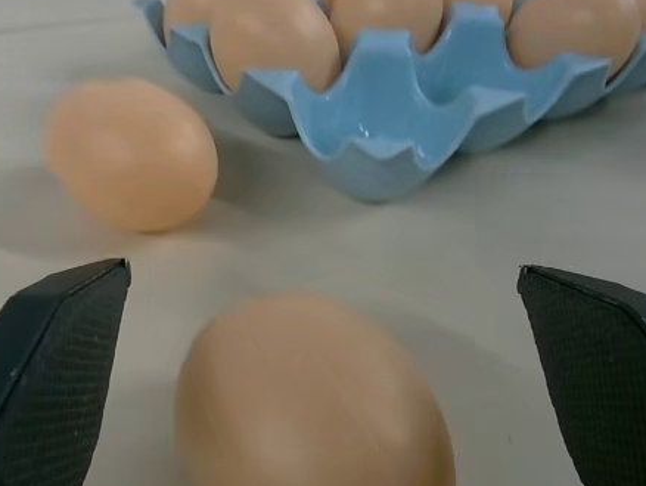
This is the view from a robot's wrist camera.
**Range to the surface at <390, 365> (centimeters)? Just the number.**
9.6

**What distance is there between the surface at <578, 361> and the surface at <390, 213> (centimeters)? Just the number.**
10.6

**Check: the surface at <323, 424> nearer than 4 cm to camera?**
No

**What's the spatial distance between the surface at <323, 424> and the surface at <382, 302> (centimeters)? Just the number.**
7.1

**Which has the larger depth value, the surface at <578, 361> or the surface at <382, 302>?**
surface at <382, 302>

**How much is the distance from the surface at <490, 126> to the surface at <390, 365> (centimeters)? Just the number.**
12.1

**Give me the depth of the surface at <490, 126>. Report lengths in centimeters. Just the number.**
19.3

